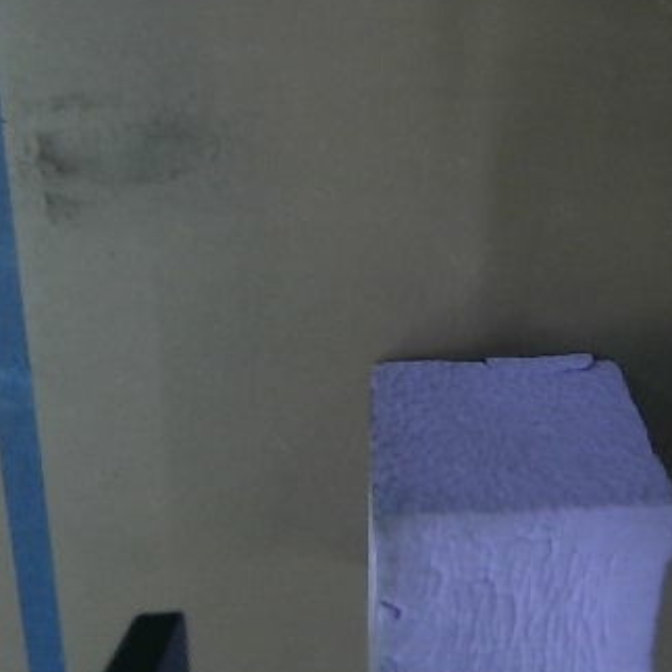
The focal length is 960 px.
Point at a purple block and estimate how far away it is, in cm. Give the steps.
Pixel: (525, 508)
Opposite edges: (371, 556), (670, 556)
Size in the image = 670 - 371 = 299 px
Physical size ≈ 5.6 cm
Depth = focal length · physical size / size in the image = 960 · 5.6 / 299 = 18.0 cm
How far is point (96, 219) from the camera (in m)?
0.213
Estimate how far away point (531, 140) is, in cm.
20.8
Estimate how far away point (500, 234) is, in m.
0.217
